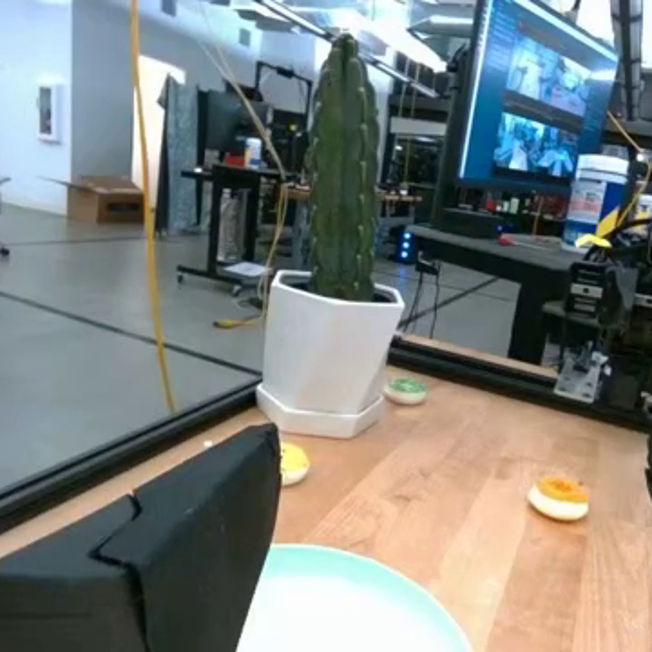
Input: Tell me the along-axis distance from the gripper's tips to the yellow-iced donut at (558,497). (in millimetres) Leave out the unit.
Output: 322
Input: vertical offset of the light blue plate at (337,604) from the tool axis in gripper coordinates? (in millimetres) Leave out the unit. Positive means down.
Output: +214
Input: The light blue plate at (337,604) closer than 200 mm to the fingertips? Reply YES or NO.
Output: NO.
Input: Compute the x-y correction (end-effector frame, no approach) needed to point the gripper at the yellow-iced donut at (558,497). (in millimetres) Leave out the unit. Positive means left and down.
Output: [-118, +245]
